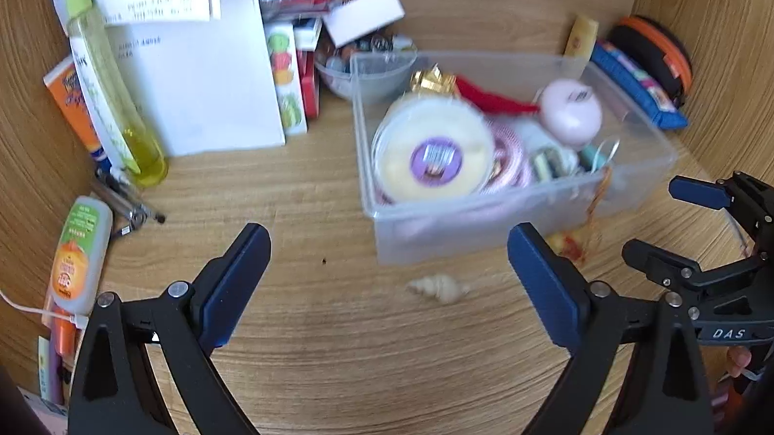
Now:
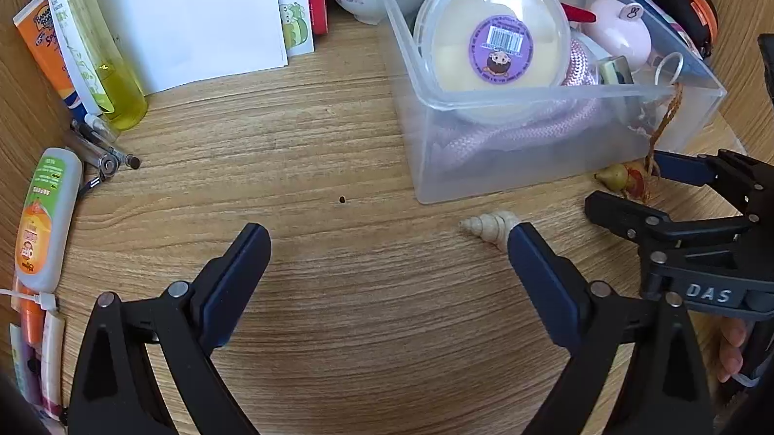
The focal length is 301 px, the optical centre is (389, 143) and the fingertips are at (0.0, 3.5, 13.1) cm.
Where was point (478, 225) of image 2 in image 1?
[420, 285]
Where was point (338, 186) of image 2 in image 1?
[322, 250]
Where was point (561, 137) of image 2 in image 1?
[493, 219]
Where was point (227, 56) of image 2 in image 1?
[233, 130]
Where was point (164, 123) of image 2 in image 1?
[184, 186]
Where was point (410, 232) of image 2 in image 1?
[372, 286]
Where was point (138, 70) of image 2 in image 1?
[158, 136]
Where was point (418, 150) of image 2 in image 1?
[376, 229]
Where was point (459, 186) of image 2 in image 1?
[412, 253]
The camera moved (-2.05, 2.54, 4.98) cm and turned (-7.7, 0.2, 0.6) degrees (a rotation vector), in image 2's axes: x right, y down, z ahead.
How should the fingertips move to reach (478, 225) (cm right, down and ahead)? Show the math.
Match in image 1: (420, 285)
Lens distortion: small
Corrected for the turn = (420, 285) rotated by (7.7, -0.2, -0.6) degrees = (419, 238)
Shift in x = 419 - 478 = -59 px
Pixels from centre = 419 - 389 = 30 px
Depth = (focal length * move right - pixels from centre * move ahead) / shift = (301 * (-2.05) - 30 * 4.98) / (-59) = (-617.05 - 149.4) / (-59) = -766.45 / (-59) = 13.0 cm
Right of the camera: about 4.1 cm
Down from the camera: about 3.8 cm
From the fingertips = (right, down, depth) - fingertips = (4.1, 3.8, 13.0) - (0.0, 3.5, 13.1) = (4.1, 0.3, -0.1) cm
If I closed now, would that point be between the fingertips? maybe
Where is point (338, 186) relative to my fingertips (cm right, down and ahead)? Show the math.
Match in image 1: (322, 250)
Lens distortion: too large to triangulate
Depth: about 15.2 cm
Right of the camera = (x - centre x) * depth / focal length = (338 - 389) * 15.2 / 301 = -2.6 cm
Down from the camera = (y - centre y) * depth / focal length = (186 - 143) * 15.2 / 301 = 2.2 cm
From the fingertips = (right, down, depth) - fingertips = (-2.6, 2.2, 15.2) - (0.0, 3.5, 13.1) = (-2.6, -1.3, 2.1) cm
If I closed now, would that point be between the fingertips? no
